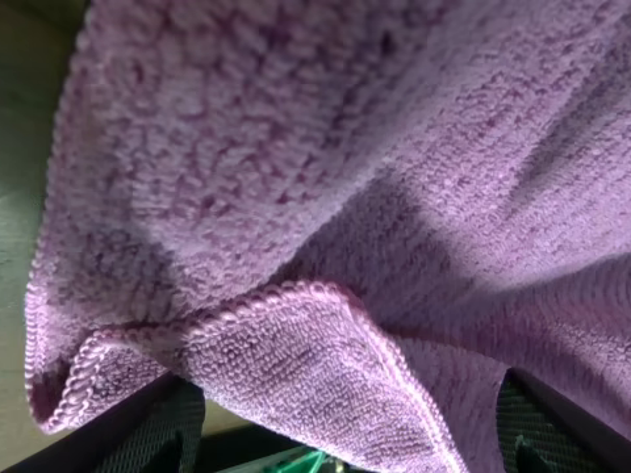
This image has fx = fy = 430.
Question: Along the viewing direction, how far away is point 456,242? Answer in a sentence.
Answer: The depth of point 456,242 is 11.1 centimeters.

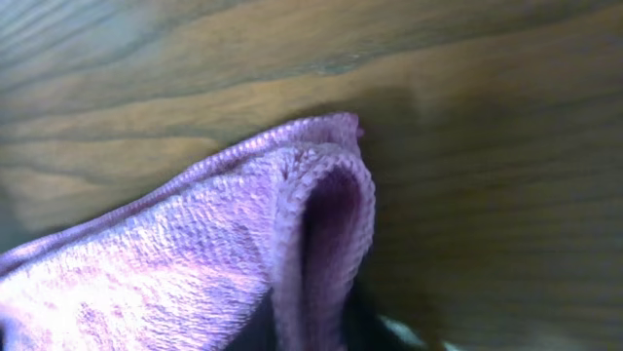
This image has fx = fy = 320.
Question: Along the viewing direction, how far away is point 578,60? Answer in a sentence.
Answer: The depth of point 578,60 is 6.5 centimeters.

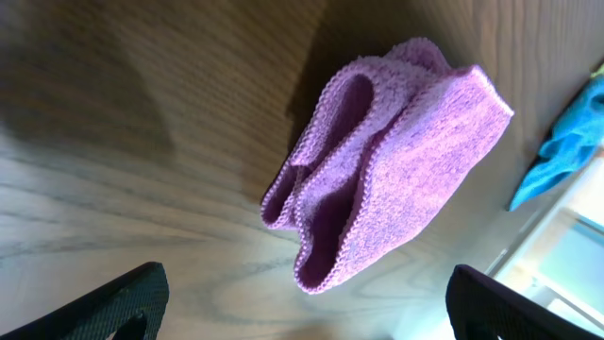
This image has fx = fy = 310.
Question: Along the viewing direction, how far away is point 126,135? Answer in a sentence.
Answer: The depth of point 126,135 is 10.4 centimeters.

